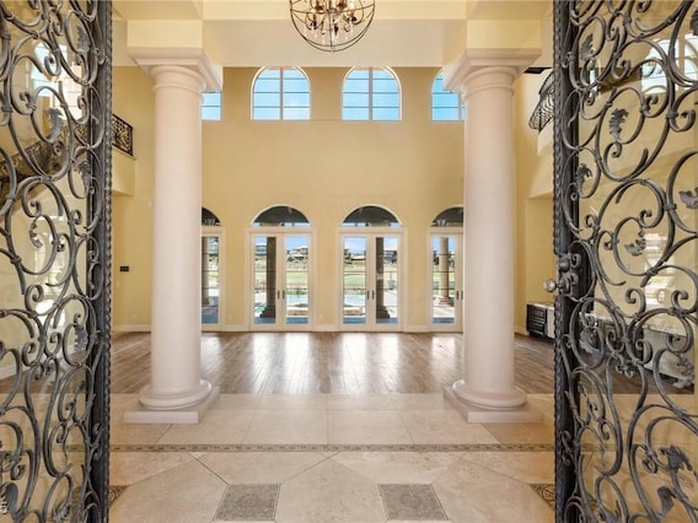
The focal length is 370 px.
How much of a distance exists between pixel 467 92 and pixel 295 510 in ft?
11.5

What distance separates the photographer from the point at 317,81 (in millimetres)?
8240

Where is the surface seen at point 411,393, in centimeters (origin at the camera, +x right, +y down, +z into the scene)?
(66, 142, 400)

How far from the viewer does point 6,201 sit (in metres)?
1.03

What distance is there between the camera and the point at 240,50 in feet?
11.5

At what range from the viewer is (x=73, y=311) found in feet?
5.24

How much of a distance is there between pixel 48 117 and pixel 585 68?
6.87 feet

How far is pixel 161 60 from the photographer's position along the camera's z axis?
3101 mm

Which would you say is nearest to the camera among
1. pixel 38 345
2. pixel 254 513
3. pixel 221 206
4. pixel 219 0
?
pixel 38 345

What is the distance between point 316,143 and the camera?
8.17 m

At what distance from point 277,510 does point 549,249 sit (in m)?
7.46

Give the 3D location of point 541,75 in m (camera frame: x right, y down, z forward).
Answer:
(3.67, -3.57, 7.26)

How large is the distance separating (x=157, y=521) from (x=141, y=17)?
12.0 ft

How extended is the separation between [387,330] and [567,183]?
6706 millimetres

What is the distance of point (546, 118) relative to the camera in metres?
7.01

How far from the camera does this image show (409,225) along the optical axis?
8.26 metres

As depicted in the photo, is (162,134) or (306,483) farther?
(162,134)

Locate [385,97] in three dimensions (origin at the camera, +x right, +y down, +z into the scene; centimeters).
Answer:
(80, -370, 838)

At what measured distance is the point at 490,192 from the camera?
3250 mm

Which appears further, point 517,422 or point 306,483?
point 517,422

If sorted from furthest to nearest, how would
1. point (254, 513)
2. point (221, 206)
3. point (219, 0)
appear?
1. point (221, 206)
2. point (219, 0)
3. point (254, 513)

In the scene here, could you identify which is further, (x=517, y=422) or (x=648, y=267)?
(x=517, y=422)

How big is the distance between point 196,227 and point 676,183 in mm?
3185
